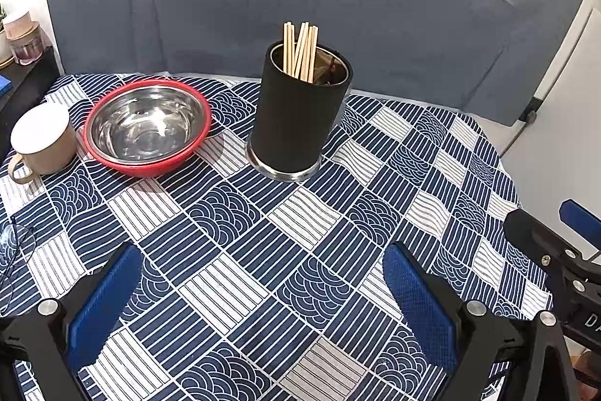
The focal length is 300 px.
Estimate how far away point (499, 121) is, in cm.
63.8
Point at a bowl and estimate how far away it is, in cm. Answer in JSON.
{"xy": [146, 127], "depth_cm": 42.5}
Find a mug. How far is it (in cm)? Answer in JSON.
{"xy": [44, 134], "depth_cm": 32.9}
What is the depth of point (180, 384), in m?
0.233
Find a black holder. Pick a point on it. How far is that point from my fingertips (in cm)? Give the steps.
Where the fingertips would meet: at (260, 238), depth ≈ 13.1 cm
Black holder: at (298, 112), depth ≈ 34.1 cm
Forward = object depth − fingertip depth = 34.1 − 13.1 = 21.0 cm
Right of the fingertips ≈ 4.4 cm
Down from the fingertips ≈ -9.0 cm
Distance = √(forward² + right² + down²) = √(21.0² + 4.4² + (-9.0)²) = 23.3 cm
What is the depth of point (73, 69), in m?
0.515
